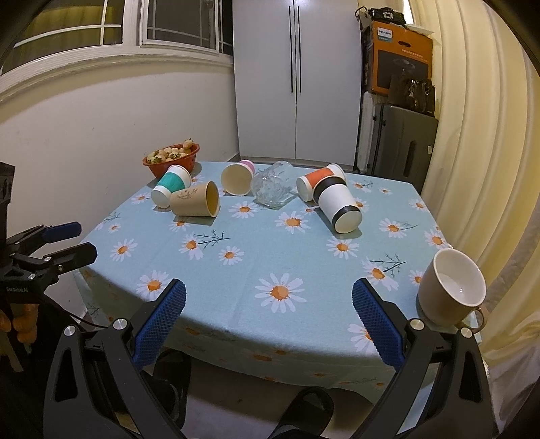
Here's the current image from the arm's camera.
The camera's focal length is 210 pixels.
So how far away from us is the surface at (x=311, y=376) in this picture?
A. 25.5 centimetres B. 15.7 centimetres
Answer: A
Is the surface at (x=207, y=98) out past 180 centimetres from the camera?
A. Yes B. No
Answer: B
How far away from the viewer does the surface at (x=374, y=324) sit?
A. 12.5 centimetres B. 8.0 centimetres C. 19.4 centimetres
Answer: B
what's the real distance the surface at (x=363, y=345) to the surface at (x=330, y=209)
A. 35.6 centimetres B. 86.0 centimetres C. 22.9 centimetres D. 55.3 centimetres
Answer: C
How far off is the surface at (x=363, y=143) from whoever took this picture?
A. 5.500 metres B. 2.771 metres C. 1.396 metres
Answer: C
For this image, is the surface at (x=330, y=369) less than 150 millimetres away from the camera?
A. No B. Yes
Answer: A
